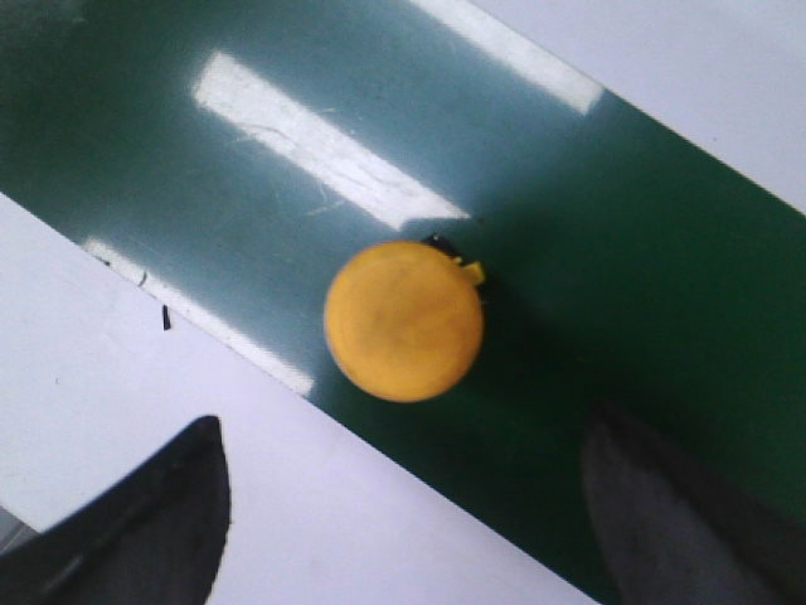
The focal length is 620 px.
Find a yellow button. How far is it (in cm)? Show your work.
Pixel: (404, 322)
Opposite edges: (404, 241), (404, 401)
Span in the image = 401 - 241 = 160 px
Actual span ≈ 3.9 cm
Depth = focal length · actual span / span in the image = 620 · 3.9 / 160 = 15.1 cm
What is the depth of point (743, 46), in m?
0.262
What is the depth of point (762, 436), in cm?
20.7
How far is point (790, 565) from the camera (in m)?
0.065
